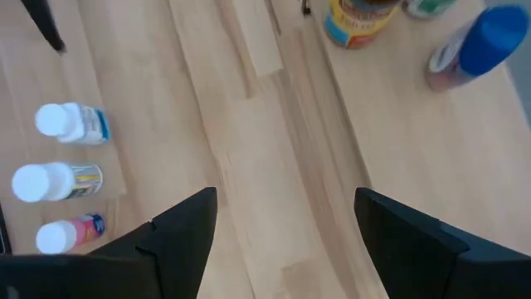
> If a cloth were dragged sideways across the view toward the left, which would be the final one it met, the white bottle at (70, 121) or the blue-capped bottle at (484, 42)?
the white bottle
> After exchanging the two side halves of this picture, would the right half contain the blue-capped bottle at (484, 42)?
no
